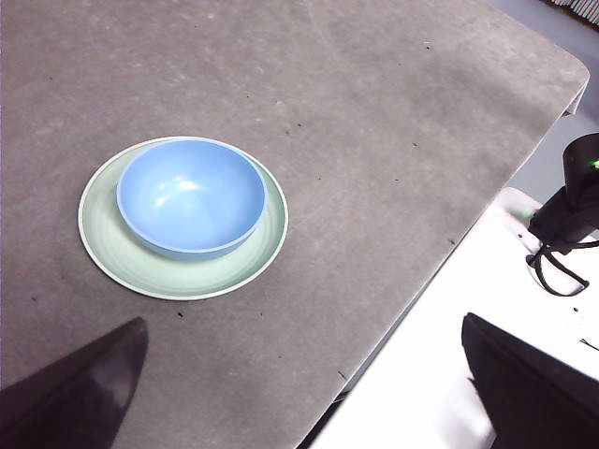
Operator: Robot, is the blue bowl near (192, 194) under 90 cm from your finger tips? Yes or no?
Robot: yes
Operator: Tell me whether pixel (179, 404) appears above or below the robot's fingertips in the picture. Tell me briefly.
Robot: Pixel (179, 404) appears below the robot's fingertips in the picture.
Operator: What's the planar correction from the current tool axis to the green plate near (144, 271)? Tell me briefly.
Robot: Move 15.3 cm to the left and 11.1 cm down.
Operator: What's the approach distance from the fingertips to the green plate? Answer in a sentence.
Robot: For the fingertips to be even with the green plate, the arm must advance 25.5 cm.
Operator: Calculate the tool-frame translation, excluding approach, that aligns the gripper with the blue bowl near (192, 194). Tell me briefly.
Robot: Go 12.4 cm to the left and 5.8 cm down.
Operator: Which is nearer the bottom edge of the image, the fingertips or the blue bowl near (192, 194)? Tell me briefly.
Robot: The fingertips are nearer the bottom of the image than the blue bowl near (192, 194).
